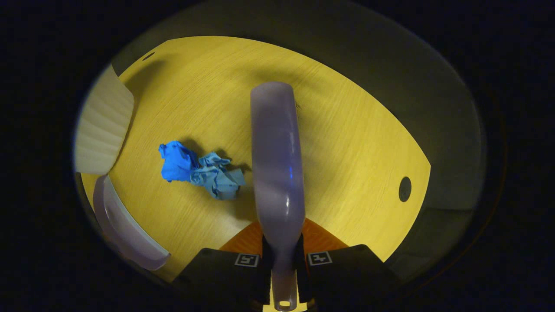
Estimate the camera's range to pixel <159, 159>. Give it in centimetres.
around 14.6cm
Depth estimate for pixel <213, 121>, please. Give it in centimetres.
around 16.5cm
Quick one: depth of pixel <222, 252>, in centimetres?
around 6.1cm
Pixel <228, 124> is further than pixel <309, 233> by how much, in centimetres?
around 7.5cm
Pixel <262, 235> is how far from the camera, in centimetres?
around 9.4cm
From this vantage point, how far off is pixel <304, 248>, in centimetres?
around 7.6cm
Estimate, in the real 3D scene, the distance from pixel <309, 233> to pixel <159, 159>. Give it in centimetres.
around 21.5cm
